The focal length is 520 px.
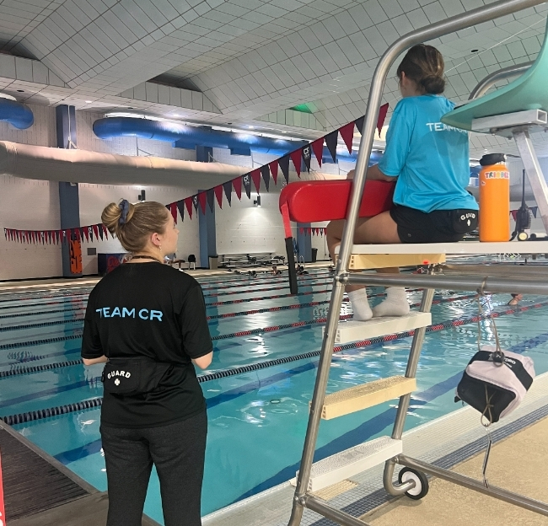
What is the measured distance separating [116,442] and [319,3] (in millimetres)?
9713

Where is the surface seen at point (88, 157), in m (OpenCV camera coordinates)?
(-4.73, -2.70, 13.38)

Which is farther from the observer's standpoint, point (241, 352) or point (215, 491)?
point (241, 352)

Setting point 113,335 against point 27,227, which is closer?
point 113,335

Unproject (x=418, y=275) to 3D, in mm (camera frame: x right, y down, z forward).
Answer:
(427, 36, 1547)

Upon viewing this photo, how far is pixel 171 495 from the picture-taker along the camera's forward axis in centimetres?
155

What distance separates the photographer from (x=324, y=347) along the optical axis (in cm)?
166

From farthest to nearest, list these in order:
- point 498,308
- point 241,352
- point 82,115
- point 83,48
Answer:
point 82,115, point 83,48, point 498,308, point 241,352

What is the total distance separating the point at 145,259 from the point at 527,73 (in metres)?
1.11

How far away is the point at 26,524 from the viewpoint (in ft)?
6.39

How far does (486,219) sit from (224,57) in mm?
12445

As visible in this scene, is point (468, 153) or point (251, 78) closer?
point (468, 153)

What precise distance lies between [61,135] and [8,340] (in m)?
9.93

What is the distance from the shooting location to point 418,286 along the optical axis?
149cm

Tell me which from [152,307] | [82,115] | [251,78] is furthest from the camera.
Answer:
[82,115]

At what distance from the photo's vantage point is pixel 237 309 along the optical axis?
329 inches

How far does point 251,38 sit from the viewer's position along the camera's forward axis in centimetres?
1134

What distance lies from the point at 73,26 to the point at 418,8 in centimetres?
648

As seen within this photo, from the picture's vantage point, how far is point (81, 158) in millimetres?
13234

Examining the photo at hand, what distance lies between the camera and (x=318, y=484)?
169cm

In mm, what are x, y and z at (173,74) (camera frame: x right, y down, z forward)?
(-2725, -5097, 14172)

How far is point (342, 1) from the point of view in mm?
9609

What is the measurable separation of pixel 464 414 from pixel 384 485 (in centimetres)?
120
